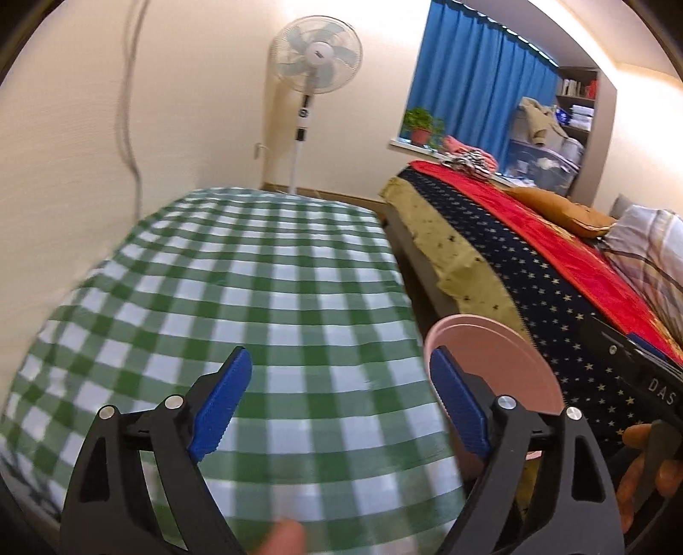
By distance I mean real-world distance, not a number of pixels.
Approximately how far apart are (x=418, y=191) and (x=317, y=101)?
88.2 centimetres

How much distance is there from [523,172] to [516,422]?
2.62m

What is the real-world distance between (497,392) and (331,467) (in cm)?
35.6

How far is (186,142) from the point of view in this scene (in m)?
0.48

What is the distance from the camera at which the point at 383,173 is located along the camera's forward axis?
5.209 feet

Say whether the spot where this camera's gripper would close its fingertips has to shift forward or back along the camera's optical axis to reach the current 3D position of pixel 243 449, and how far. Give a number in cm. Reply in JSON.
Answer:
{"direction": "forward", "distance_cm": 2.9}

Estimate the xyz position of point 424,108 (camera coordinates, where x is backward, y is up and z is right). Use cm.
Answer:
(-181.0, 144.9, 69.8)

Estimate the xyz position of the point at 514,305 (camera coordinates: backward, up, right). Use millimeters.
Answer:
(-410, -48, 320)

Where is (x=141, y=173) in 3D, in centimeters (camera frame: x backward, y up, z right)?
(-34.0, 18.8, -35.8)

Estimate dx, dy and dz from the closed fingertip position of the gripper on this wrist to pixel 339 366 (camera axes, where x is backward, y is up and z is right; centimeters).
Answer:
(-11.7, -5.1, -0.2)

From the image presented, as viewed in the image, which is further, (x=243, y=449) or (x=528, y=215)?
(x=528, y=215)

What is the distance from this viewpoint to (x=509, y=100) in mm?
1687

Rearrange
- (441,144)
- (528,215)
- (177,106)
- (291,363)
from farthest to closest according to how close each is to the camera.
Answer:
(441,144), (528,215), (177,106), (291,363)

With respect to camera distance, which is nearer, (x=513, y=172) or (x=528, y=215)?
(x=528, y=215)

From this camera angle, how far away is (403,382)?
237 millimetres

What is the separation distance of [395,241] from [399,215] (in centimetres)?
22.4

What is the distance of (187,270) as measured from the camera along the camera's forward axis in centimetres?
30.8

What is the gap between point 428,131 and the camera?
161.1cm

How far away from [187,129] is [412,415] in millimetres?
678

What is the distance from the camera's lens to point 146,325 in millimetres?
224

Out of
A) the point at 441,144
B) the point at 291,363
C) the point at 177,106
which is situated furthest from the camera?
the point at 441,144

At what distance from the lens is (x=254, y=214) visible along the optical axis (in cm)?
51.8

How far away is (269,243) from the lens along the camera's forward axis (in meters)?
0.42

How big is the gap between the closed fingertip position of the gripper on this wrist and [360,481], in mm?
119

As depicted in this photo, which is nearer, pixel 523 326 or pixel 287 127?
pixel 523 326

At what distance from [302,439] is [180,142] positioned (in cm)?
60.9

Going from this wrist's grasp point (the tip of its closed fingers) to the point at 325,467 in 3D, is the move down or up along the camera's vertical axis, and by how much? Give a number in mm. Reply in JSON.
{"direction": "down", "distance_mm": 107}
